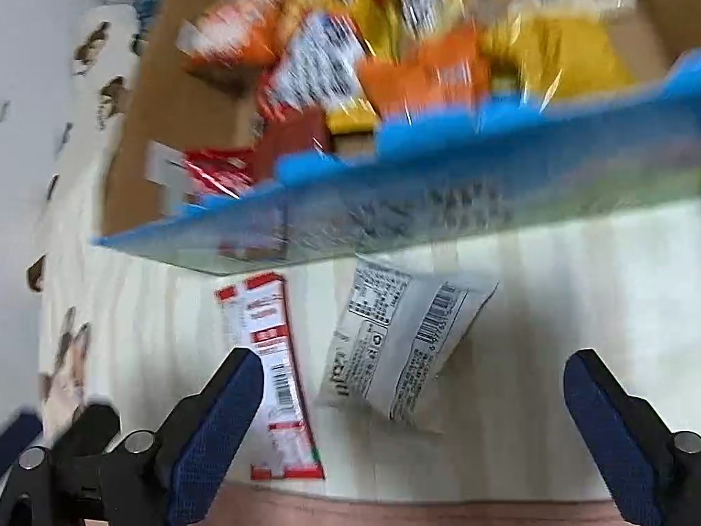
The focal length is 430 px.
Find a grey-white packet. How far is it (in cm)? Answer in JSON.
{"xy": [402, 348], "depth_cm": 20.7}
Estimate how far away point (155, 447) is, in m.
0.066
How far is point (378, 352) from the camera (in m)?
0.214
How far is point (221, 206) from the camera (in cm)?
15.1
